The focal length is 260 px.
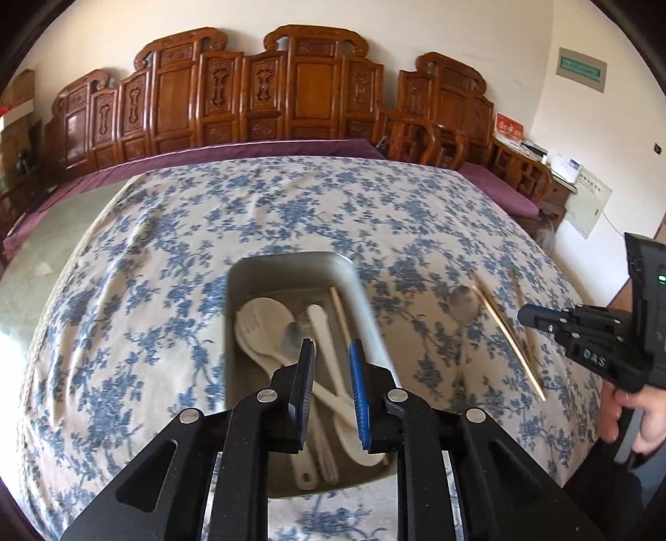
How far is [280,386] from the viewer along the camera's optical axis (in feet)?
0.28

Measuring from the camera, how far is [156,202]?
0.40 meters

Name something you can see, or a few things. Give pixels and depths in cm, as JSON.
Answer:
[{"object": "wooden side cabinet", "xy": [537, 175], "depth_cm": 97.4}, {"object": "grey rectangular tray", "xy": [287, 269], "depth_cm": 26.1}, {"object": "metal spoon", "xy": [464, 306], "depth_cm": 29.9}]

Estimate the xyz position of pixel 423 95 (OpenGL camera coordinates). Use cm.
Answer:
(50.2, 103.7, -106.8)

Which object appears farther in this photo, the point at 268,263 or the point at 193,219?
the point at 193,219

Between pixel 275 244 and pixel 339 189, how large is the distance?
0.21 metres

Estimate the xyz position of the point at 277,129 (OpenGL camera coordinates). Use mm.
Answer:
(-266, 741, -1056)

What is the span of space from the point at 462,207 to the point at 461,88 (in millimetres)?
1203

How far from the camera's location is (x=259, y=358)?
21.0cm

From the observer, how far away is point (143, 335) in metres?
0.22

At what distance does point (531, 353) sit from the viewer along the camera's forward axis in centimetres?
25.6

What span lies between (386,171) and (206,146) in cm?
94.8

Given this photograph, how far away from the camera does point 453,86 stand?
1034mm

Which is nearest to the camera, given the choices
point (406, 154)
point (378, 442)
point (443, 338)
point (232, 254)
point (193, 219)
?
point (378, 442)

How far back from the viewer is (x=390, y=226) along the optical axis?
0.40 metres

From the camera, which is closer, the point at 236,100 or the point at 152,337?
the point at 152,337

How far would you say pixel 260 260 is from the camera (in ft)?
0.80

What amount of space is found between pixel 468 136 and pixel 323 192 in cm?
135.4
